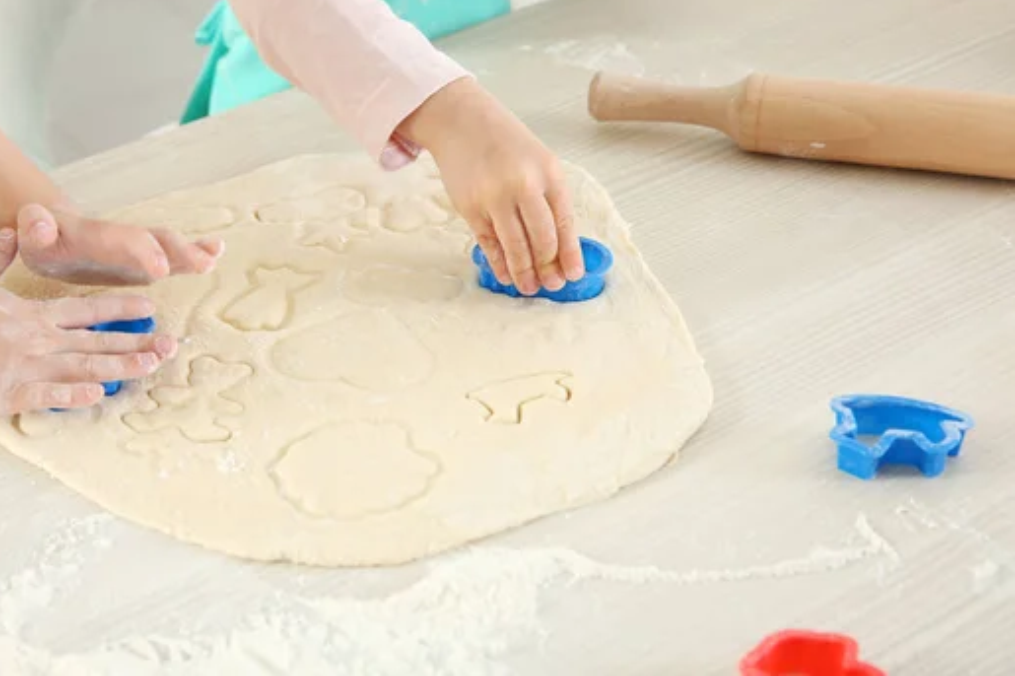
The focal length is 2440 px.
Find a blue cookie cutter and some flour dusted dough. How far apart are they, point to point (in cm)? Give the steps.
Blue cookie cutter: pixel (895, 434), depth ≈ 116.4 cm
Flour dusted dough: pixel (373, 375), depth ≈ 124.8 cm
Offset in the image plane ≈ 25.2 cm
Depth offset = 124.8 − 116.4 = 8.4 cm
Total distance = √(offset in the image plane² + depth offset²) = √(25.2² + 8.4²) = 26.6 cm
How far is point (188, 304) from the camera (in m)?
1.326
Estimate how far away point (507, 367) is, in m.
1.251
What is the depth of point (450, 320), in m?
1.294
